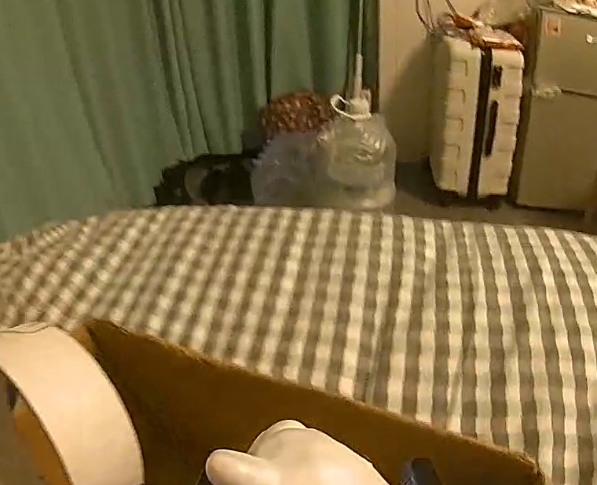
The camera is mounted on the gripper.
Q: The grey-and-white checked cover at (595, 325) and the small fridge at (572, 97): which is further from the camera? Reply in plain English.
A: Probably the small fridge.
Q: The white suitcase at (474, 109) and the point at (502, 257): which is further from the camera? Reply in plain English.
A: Probably the white suitcase at (474, 109).
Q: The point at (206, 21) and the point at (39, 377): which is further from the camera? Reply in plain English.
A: Probably the point at (206, 21).
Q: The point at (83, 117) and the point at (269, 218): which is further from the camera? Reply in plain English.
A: Probably the point at (83, 117).
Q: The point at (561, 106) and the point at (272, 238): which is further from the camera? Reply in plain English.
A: Probably the point at (561, 106).
